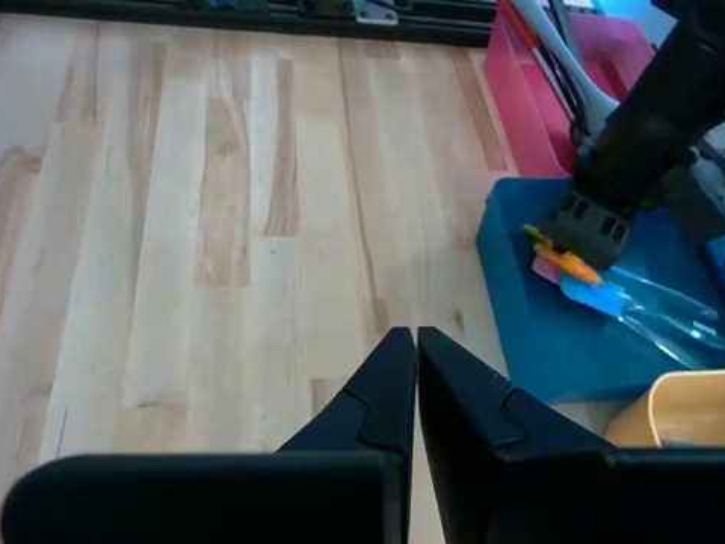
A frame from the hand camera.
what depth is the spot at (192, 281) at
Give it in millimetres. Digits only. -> 398
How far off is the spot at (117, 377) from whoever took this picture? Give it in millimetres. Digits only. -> 352
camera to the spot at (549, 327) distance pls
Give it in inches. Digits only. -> 16.7
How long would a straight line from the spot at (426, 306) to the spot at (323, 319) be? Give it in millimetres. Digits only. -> 88
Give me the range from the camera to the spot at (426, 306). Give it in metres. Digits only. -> 0.418
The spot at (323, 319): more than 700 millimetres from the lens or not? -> No.
